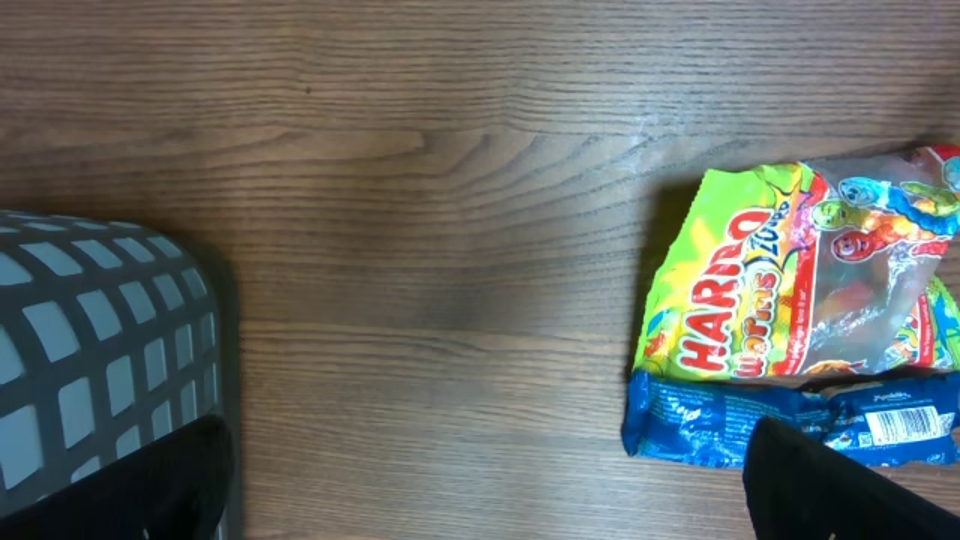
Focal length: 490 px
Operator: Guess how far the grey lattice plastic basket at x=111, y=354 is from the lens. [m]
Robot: ~0.196 m
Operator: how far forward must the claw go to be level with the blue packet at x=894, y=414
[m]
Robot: ~0.131 m
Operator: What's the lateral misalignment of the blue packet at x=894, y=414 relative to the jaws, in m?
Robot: right 0.226 m
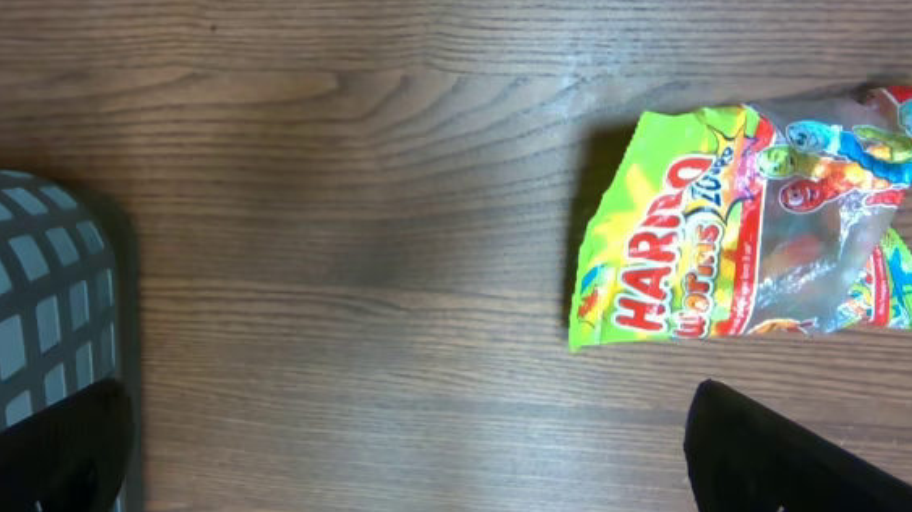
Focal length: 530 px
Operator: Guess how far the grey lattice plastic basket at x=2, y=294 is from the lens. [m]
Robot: ~0.197 m
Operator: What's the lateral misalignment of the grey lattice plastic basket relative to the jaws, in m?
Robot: left 0.150 m
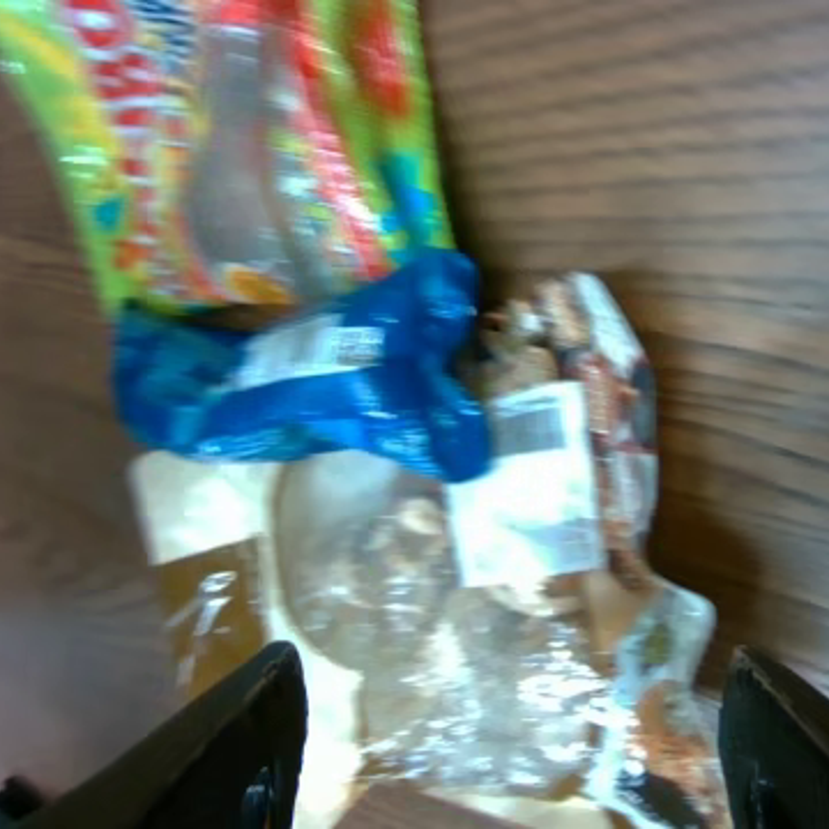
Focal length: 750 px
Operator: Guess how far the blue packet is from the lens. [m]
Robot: ~0.198 m
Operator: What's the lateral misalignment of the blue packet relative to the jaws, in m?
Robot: left 0.050 m
